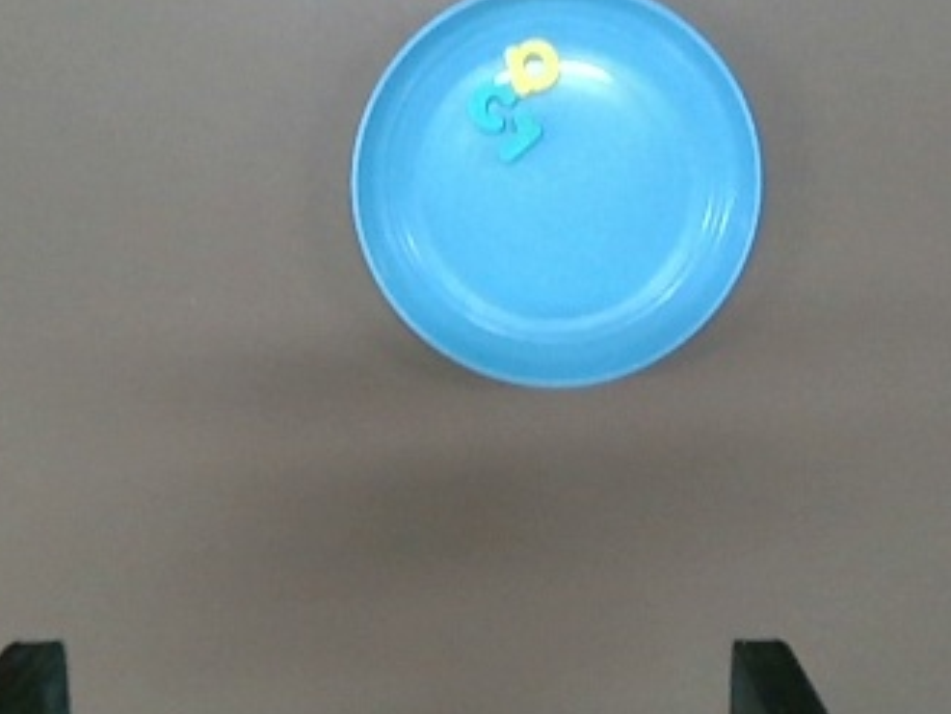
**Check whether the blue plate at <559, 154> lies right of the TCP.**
yep

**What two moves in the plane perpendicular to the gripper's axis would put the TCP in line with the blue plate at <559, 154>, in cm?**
right 5.2 and up 7.0

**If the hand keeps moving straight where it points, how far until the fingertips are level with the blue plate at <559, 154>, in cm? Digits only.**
40.2

